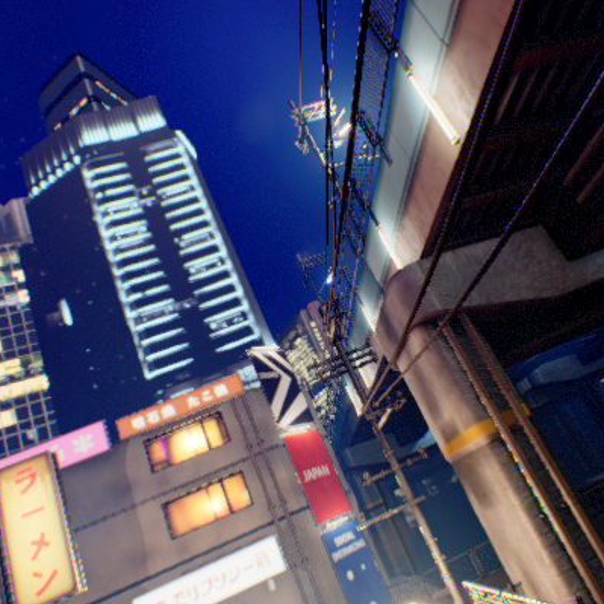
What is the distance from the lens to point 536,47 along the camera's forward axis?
7722mm

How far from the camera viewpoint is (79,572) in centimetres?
1099

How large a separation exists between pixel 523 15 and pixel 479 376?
10.9 m

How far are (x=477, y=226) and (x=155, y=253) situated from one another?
5265 cm

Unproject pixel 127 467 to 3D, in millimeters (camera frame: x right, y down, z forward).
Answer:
(-7775, 7506, 21736)

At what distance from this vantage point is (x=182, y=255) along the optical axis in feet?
197

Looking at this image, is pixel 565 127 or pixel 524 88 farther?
pixel 565 127

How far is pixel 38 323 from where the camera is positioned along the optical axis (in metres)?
56.3

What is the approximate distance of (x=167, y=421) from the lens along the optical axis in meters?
22.5

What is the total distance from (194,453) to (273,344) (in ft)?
105

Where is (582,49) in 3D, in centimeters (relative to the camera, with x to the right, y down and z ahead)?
(447, -398, 779)

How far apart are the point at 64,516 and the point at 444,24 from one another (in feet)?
42.2

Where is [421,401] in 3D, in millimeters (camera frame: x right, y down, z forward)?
(3453, 2913, 13533)

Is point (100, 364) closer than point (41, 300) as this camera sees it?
Yes

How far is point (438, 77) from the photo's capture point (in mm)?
8913

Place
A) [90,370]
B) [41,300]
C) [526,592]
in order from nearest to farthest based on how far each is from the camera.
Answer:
1. [526,592]
2. [90,370]
3. [41,300]

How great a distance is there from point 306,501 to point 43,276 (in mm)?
49959

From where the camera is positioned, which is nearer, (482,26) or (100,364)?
(482,26)

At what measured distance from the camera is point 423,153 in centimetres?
1035

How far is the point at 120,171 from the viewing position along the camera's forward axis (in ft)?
217

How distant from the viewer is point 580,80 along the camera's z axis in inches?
347

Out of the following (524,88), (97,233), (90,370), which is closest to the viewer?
(524,88)

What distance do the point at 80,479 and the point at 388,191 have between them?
18.4m
